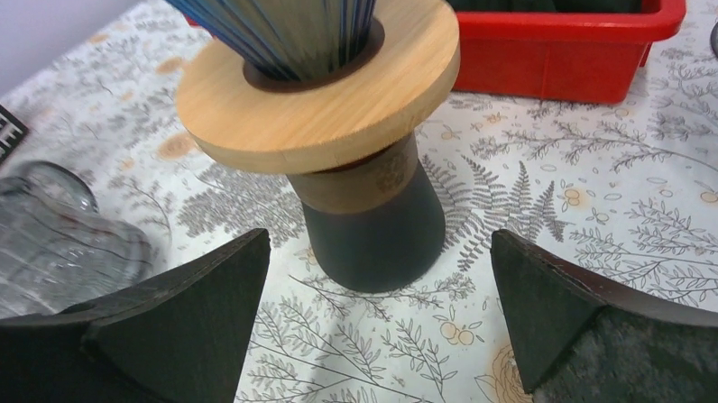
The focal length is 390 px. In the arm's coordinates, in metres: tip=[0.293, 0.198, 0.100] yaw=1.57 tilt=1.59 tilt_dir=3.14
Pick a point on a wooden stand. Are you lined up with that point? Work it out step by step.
Wooden stand: at (327, 134)
Where the gripper would land, going straight down: (414, 334)
Error right in the image ~ -0.007 m
Error up in the image ~ 0.013 m
Image right, in the arm's axes = (cos(yaw), sin(yaw)) = (cos(1.57), sin(1.57)) = (0.001, 1.000)
Image up, in the arm's axes = (-sin(yaw), cos(yaw)) = (-1.000, 0.001)
Move = error right * image right + error up * image up = -0.007 * (0.001, 1.000) + 0.013 * (-1.000, 0.001) = (-0.013, -0.007) m
Goal = tip + move = (0.293, 0.198) + (-0.013, -0.007) = (0.280, 0.191) m
Distance to move = sqrt((-0.013)**2 + (-0.007)**2) = 0.015 m
Lined up (within 0.02 m)? 0.015 < 0.02, so yes
